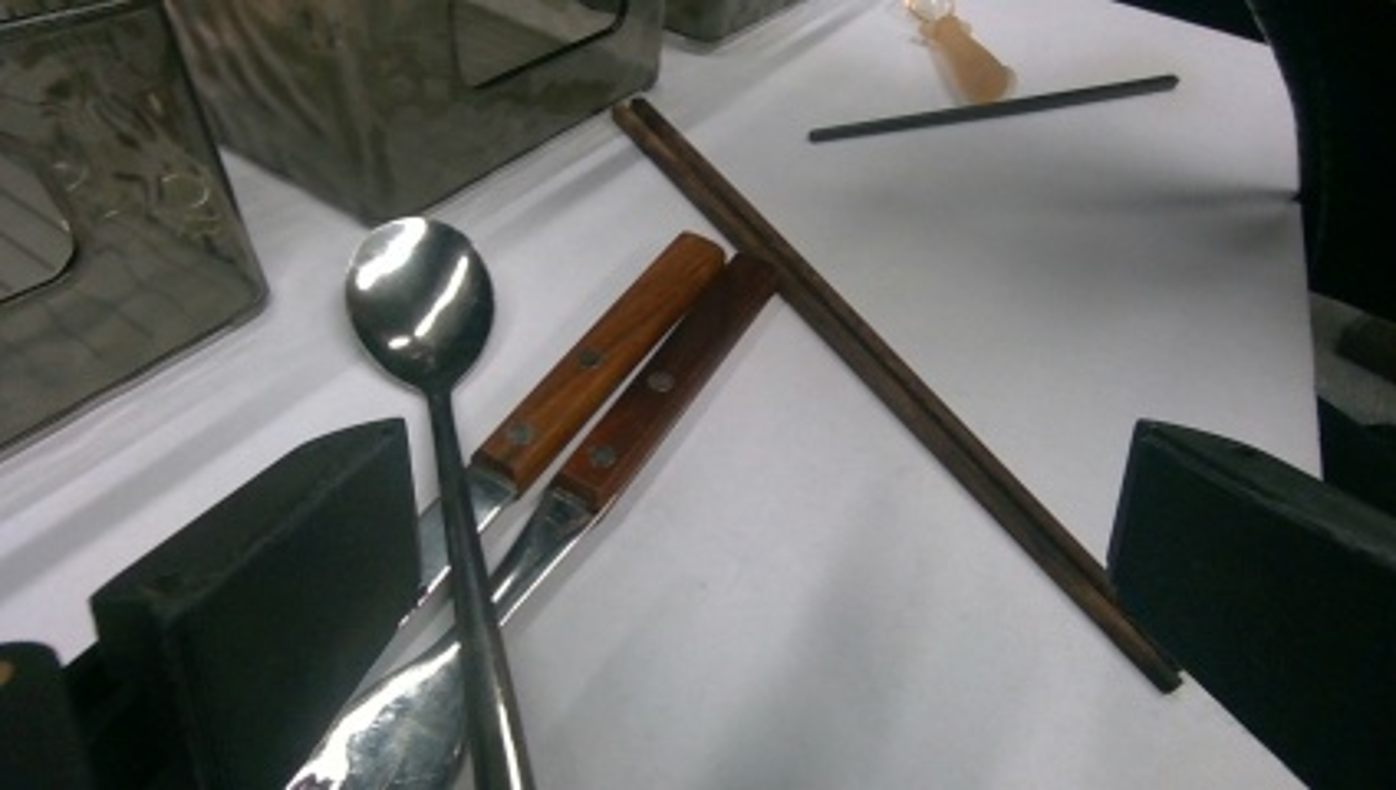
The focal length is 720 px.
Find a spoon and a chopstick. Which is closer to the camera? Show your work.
Spoon: pixel (419, 291), depth ≈ 18.0 cm
Chopstick: pixel (831, 317), depth ≈ 20.6 cm
Depths: 18.0 < 20.6
Closer: spoon
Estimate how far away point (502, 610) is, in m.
0.137
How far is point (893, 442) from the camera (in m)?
0.182
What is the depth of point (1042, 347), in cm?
21.6
